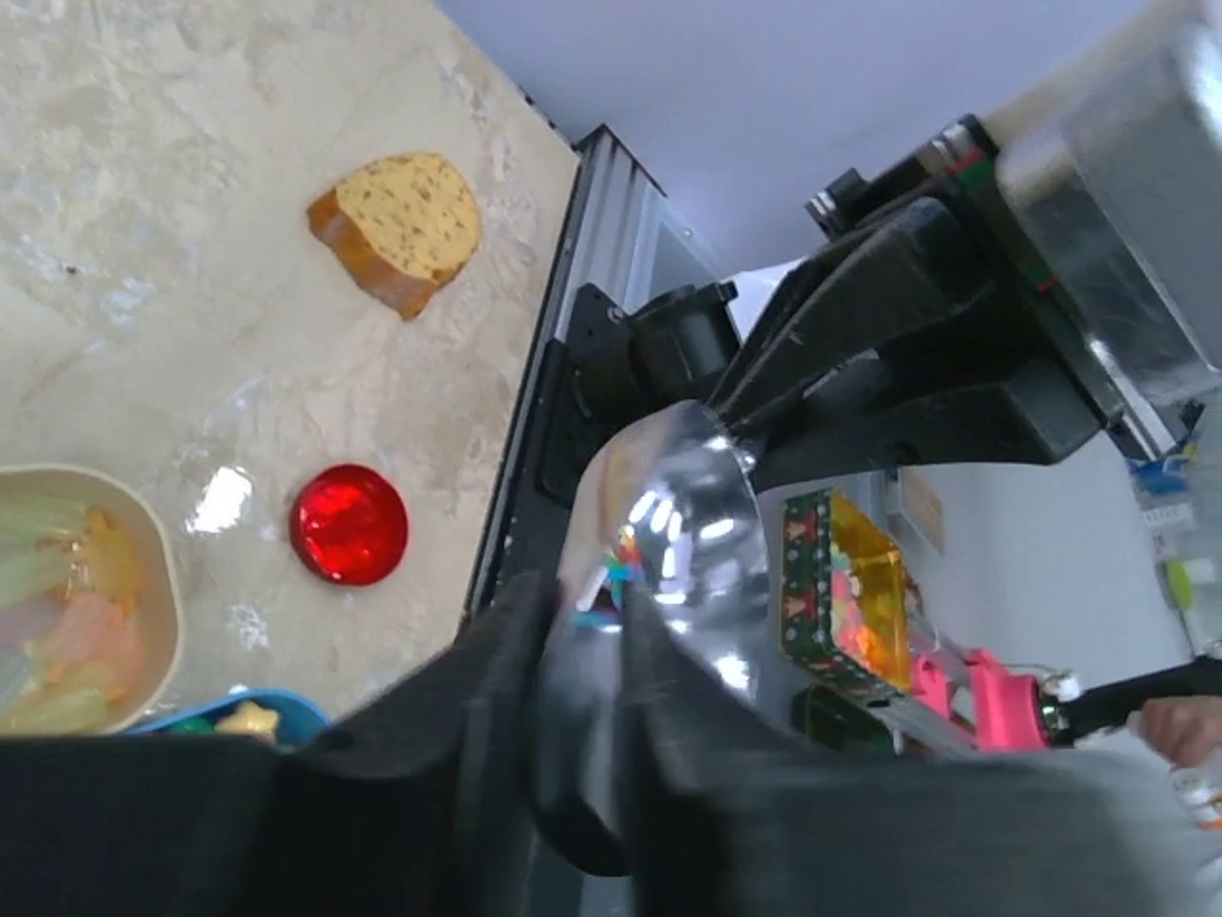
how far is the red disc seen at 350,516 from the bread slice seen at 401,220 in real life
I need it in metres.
roughly 0.189 m

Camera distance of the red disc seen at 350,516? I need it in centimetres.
The depth is 40.0 cm.

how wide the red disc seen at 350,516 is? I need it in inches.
Around 2.5 in across.

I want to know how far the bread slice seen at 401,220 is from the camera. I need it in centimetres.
Around 46.0 cm.

